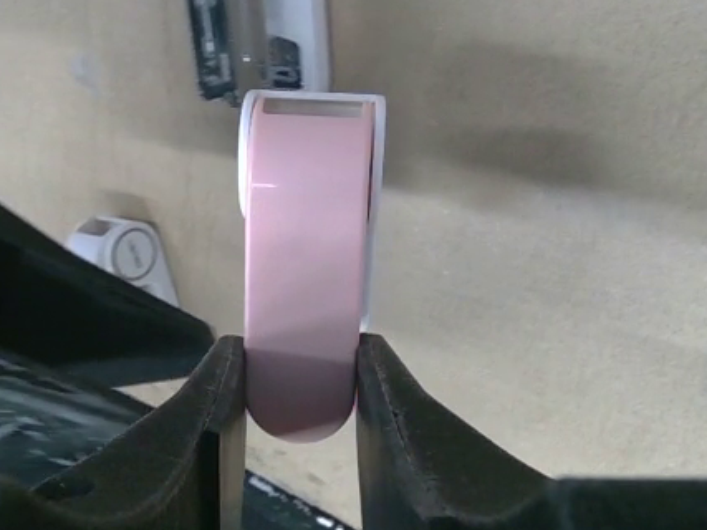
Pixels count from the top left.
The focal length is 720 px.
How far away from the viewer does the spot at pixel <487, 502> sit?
From the lens, the spot at pixel <487, 502> is about 2.8 in away.

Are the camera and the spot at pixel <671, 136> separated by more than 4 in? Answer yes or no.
Yes

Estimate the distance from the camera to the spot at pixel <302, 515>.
Relative to the camera, the spot at pixel <302, 515> sits at a depth of 12.7 in.

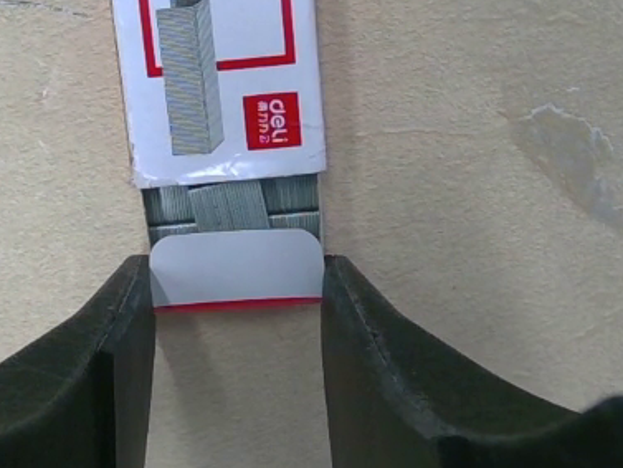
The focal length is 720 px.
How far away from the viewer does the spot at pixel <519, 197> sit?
From the lens, the spot at pixel <519, 197> is about 6.1 in away.

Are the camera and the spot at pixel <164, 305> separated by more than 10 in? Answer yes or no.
No

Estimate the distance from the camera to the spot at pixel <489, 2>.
Relative to the camera, the spot at pixel <489, 2> sits at a depth of 5.7 in.

